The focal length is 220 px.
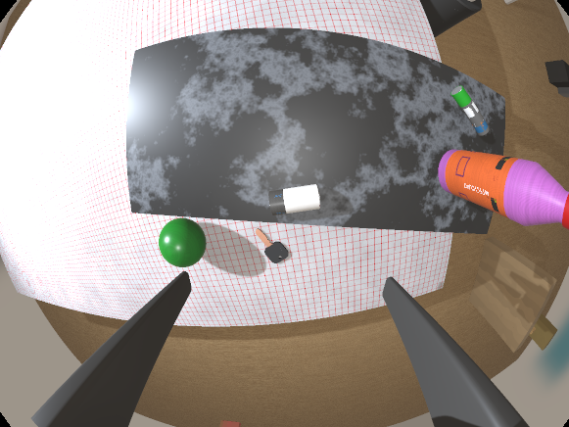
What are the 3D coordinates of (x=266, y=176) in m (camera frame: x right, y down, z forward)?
(-0.019, -0.040, 0.231)

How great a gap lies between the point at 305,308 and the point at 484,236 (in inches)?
61.01

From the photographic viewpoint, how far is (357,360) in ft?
4.55

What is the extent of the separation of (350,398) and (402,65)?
2.64 m

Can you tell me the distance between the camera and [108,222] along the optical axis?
10.07 inches

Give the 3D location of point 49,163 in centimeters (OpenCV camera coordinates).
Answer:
(-45.0, -10.0, 22.6)

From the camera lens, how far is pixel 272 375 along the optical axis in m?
1.47

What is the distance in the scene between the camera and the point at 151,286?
0.29m

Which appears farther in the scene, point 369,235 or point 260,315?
point 260,315

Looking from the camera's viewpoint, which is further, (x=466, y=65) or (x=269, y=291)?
(x=466, y=65)

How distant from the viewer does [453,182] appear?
0.19 meters

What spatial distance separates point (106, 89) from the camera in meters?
0.20

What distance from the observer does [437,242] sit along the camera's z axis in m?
0.25

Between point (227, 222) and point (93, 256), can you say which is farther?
point (93, 256)

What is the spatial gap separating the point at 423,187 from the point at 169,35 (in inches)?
14.60

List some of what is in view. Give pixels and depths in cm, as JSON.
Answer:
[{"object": "battery", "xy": [294, 200], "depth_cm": 21.1}, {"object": "bottle", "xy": [510, 188], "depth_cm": 10.8}, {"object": "key", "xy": [272, 248], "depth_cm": 25.3}, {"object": "ball", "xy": [182, 242], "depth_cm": 20.2}]

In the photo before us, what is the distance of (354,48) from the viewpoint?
18.2 centimetres

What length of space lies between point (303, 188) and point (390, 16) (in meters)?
0.25
